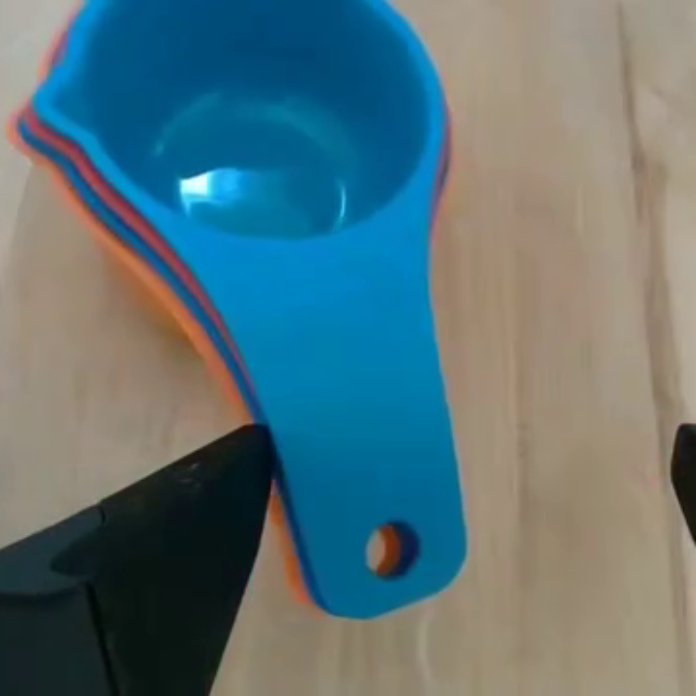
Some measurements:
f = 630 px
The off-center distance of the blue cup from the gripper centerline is 5.0 cm left.
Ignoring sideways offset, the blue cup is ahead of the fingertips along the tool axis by 6.6 cm.
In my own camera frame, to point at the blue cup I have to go up.
